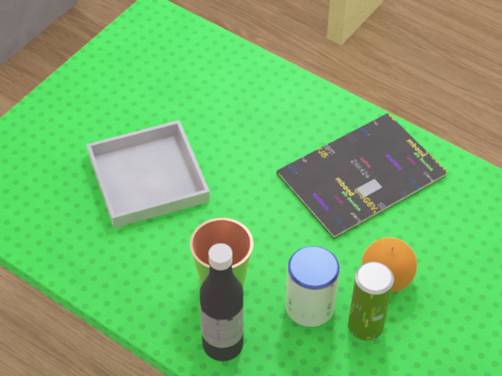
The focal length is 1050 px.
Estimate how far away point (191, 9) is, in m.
3.34
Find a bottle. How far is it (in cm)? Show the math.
Location: (221, 307)
Edge pixels: (200, 302), (243, 302)
Size in the image = 243 − 200 = 43 px
Real size ≈ 5.8 cm
Depth = focal length × real size ÷ size in the image = 1050 × 5.8 ÷ 43 = 141.6 cm
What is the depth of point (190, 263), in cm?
162.0
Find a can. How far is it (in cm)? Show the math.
Location: (370, 301)
Edge pixels: (351, 297), (388, 305)
Size in the image = √((388 − 351)² + (305 − 297)²) = 38 px
Real size ≈ 5.2 cm
Depth = focal length × real size ÷ size in the image = 1050 × 5.2 ÷ 38 = 143.7 cm
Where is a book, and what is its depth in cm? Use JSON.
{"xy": [361, 175], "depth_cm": 171.8}
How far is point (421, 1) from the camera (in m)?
3.37
